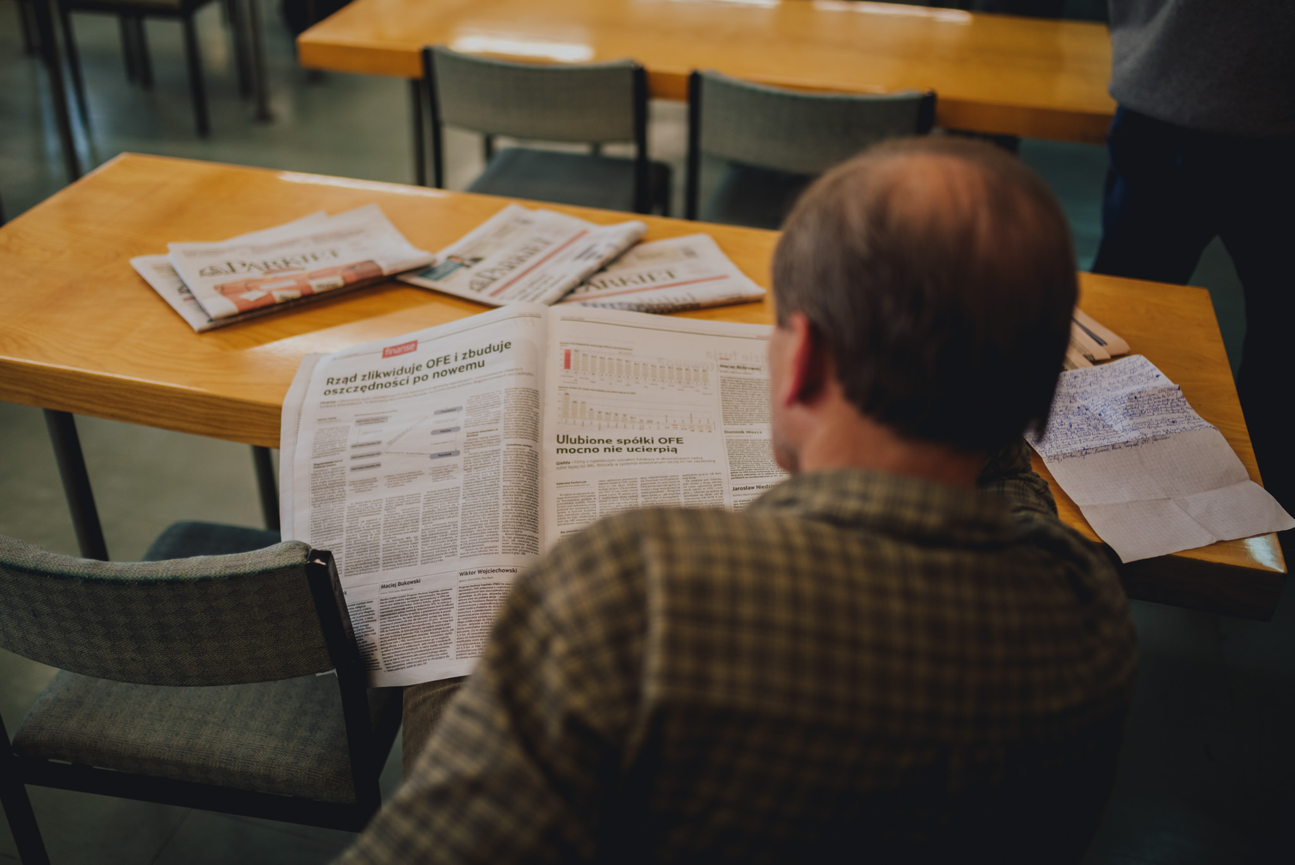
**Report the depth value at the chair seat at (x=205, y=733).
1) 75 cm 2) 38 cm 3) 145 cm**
3

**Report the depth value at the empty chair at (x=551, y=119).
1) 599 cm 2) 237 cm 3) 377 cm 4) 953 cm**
2

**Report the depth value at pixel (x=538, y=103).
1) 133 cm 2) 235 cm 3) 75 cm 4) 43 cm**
2

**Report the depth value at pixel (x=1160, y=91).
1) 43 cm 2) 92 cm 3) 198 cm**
3

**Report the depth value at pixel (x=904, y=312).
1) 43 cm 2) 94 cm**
2

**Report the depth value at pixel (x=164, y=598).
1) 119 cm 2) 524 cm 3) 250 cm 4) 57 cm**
1

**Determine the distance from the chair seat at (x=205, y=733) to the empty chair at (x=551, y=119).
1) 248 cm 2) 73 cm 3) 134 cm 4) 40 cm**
3

